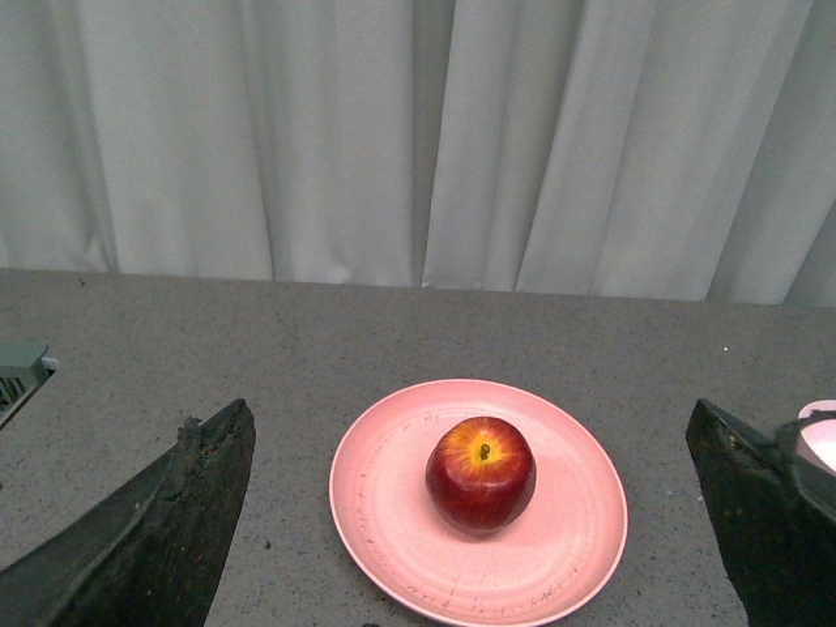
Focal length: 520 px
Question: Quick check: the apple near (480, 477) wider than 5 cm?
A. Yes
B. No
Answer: A. Yes

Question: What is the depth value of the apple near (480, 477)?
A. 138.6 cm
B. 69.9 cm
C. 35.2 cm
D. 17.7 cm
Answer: C. 35.2 cm

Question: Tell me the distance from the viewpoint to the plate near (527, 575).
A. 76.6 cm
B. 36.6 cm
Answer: B. 36.6 cm

